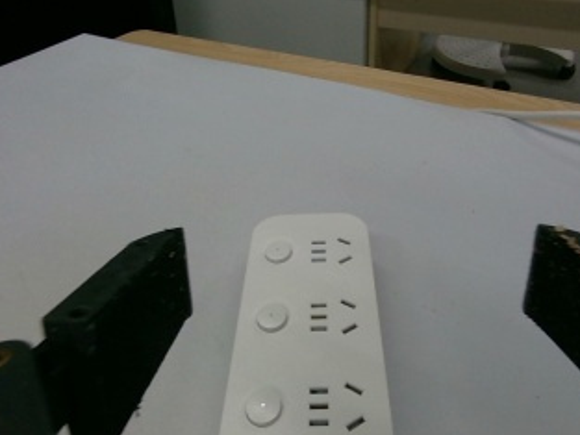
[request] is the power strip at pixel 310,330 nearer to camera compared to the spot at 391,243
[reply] yes
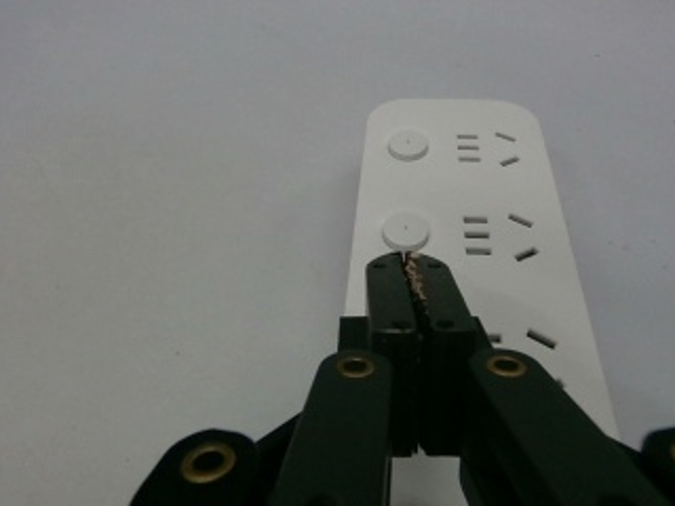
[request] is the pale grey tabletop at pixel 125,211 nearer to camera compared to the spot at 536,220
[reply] no
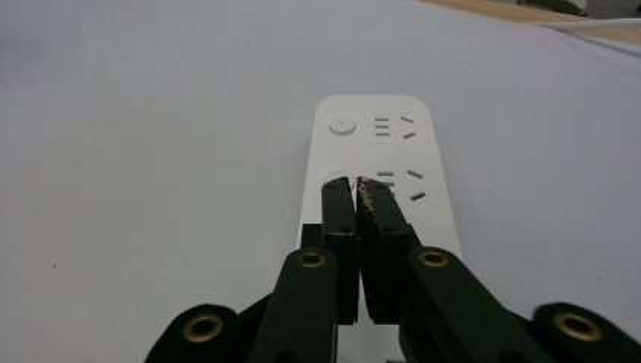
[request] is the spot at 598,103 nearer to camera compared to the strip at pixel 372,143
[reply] no
